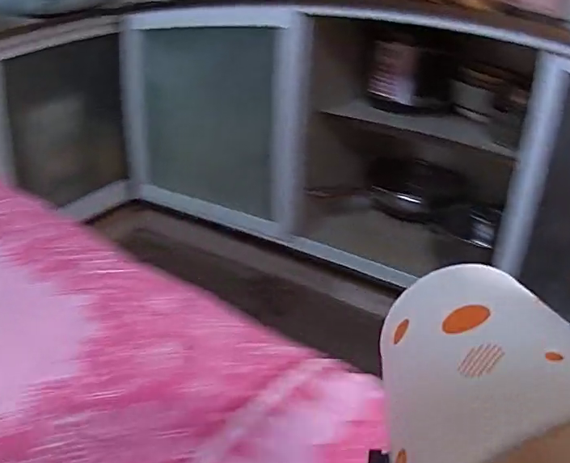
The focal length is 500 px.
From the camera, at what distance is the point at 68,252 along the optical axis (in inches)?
16.71

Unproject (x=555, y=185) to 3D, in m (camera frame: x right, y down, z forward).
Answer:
(0.487, -0.104, 0.821)

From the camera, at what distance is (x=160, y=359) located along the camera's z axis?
0.968ft

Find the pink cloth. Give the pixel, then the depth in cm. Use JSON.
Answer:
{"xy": [68, 374], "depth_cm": 28.5}

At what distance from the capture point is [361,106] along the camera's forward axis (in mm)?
1256

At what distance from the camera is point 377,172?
1459 millimetres

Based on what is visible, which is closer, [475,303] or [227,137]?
[475,303]

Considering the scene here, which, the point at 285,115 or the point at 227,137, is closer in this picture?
the point at 285,115

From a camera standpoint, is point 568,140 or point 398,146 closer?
point 568,140

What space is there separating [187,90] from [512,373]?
1320 millimetres

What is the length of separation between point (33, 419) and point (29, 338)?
0.264 feet

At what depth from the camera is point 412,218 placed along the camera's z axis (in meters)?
1.308

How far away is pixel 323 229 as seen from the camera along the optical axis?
1309 millimetres

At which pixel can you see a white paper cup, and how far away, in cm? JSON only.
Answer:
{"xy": [521, 406], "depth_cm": 7.1}

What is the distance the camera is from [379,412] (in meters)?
0.264

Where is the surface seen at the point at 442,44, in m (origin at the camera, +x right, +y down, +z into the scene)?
(0.374, -0.496, 1.179)

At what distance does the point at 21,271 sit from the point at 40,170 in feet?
3.523

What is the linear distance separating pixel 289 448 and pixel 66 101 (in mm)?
1372

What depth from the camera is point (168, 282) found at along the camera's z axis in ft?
1.270
